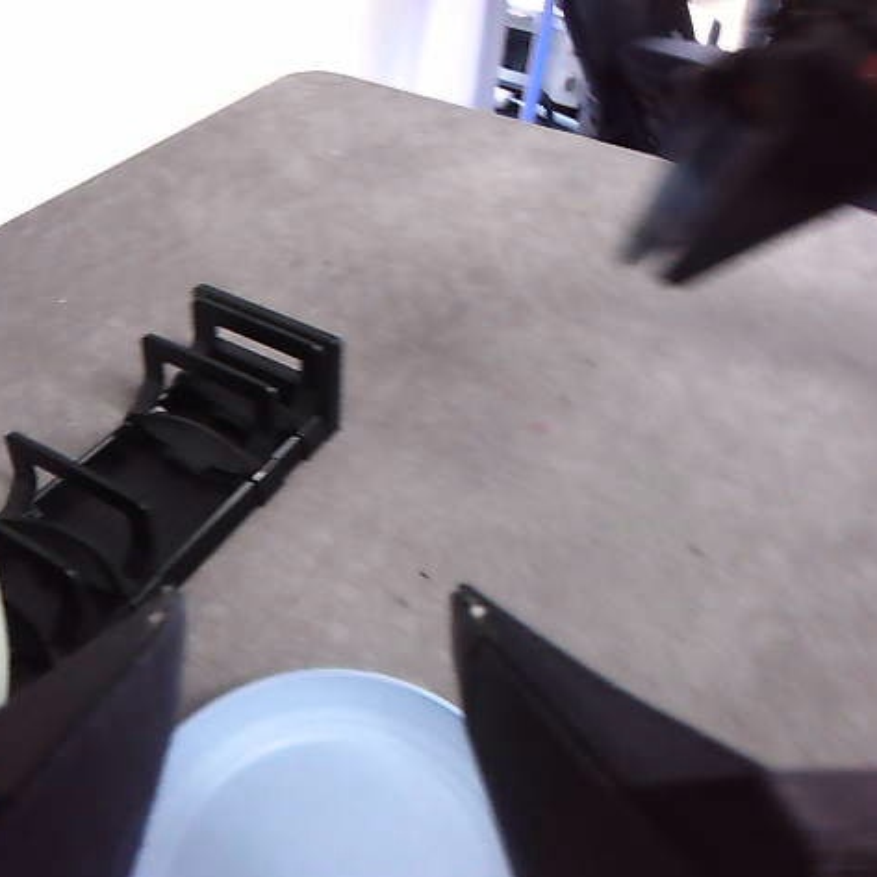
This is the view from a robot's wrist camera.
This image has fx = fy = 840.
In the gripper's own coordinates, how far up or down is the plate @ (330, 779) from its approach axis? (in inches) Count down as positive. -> 8.7
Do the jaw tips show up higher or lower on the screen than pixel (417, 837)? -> higher
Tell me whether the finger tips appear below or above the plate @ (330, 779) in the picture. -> above
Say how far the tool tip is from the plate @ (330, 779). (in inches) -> 12.0
